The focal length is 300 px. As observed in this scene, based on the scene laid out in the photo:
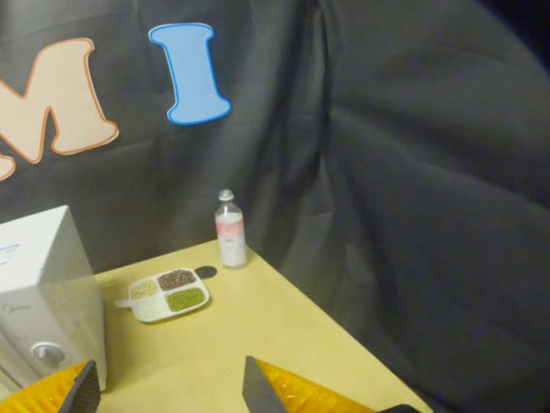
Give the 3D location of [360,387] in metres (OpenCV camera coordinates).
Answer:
(0.152, 0.272, 0.332)

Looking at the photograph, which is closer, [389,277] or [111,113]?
[111,113]

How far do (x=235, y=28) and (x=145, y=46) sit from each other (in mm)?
251

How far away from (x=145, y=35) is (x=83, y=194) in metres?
0.454

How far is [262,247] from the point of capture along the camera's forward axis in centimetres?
86.9

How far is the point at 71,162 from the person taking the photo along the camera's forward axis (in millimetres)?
513

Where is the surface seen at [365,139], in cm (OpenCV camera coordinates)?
(27.4, -21.8, 80.5)

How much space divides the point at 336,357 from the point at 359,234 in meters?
0.581

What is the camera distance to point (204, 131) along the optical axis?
0.676 m

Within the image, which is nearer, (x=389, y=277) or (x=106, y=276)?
(x=106, y=276)

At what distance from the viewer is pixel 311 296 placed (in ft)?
3.336

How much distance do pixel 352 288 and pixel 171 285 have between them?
68.4cm

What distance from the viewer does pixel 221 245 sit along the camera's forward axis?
2.072ft

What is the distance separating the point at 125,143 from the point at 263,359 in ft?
1.848

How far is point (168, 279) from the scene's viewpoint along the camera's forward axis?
58.7 centimetres

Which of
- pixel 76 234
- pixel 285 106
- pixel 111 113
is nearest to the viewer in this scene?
pixel 76 234

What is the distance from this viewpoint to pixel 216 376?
357 millimetres

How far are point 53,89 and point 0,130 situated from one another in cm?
15.4

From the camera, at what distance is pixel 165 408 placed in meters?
0.287

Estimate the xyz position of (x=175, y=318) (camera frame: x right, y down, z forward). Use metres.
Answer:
(-0.173, 0.235, 0.479)

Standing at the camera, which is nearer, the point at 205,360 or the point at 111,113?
the point at 205,360

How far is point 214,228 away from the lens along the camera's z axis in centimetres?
76.7

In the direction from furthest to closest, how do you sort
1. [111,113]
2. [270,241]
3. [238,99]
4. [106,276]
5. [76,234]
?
1. [270,241]
2. [238,99]
3. [106,276]
4. [111,113]
5. [76,234]
